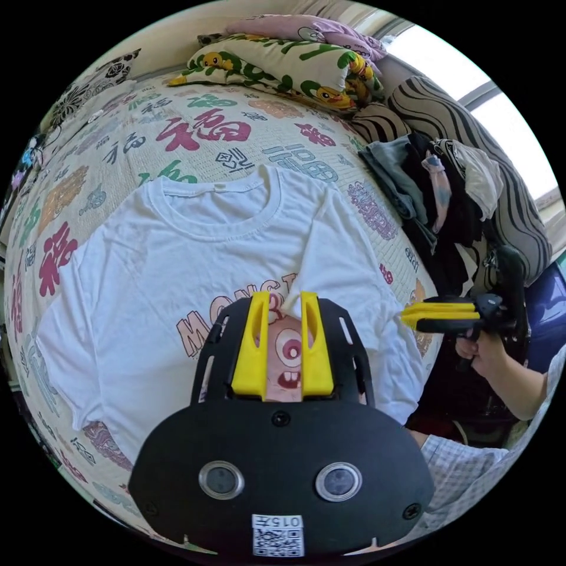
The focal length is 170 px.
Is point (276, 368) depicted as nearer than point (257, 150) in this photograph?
Yes

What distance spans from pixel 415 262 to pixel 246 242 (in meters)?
0.464

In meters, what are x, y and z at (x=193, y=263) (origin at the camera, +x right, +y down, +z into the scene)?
(-0.115, -0.031, 0.186)

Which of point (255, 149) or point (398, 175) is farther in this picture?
point (398, 175)

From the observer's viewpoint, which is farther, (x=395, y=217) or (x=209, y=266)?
(x=395, y=217)

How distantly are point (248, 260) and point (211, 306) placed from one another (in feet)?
0.247

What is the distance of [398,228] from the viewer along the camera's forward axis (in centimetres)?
38.8

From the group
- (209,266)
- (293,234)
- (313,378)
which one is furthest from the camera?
(293,234)

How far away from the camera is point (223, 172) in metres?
0.230

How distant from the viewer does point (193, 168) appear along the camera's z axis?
0.212 metres

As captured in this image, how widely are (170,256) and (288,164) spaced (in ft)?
0.928

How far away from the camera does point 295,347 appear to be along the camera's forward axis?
0.702 feet

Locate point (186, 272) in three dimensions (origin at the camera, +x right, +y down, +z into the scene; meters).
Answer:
(-0.122, -0.020, 0.181)

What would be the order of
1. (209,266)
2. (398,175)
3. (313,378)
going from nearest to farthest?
(313,378) < (209,266) < (398,175)

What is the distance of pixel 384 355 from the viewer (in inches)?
10.70

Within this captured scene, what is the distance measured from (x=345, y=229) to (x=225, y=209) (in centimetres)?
21.5

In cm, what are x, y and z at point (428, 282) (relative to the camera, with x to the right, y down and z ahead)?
(44.4, -2.0, 40.0)

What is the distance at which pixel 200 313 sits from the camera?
0.592 ft

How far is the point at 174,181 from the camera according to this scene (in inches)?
7.42

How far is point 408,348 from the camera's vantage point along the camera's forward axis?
11.85 inches

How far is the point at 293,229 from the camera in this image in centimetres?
24.6

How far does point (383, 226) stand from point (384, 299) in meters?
0.190

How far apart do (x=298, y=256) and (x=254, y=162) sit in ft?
0.683
